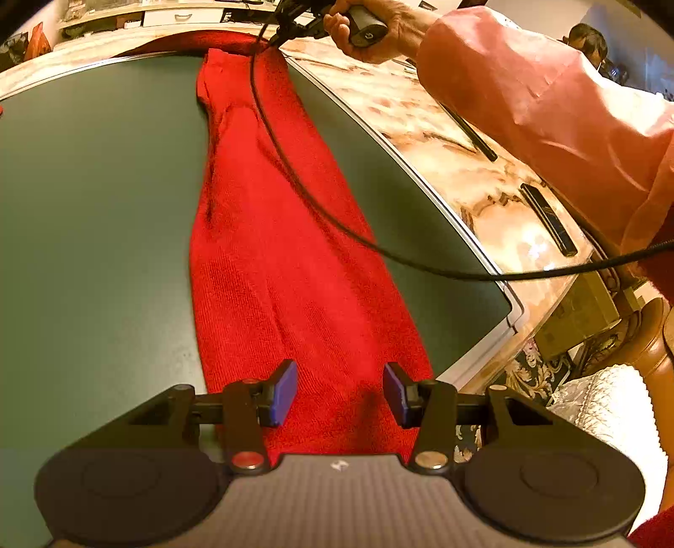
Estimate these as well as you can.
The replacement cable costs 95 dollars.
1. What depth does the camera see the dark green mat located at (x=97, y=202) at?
17.0 centimeters
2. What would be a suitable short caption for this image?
Red cloth on a green surface
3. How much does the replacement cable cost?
95 dollars
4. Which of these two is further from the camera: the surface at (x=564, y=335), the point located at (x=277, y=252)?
the surface at (x=564, y=335)
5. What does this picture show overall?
A gripper's two jaws are in front of a long red cloth laid across a dark green surface, while a hand in a pink sleeve holds a black device with a cable at the far end.
